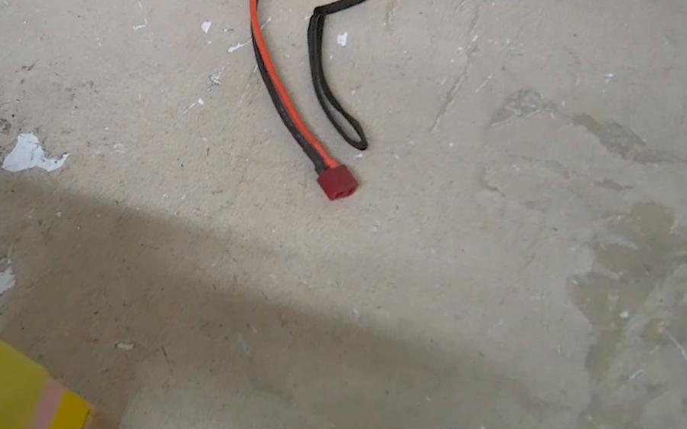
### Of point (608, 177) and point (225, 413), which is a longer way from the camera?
Point (608, 177)

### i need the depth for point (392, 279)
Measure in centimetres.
About 21.3 cm

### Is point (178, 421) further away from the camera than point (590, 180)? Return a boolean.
False

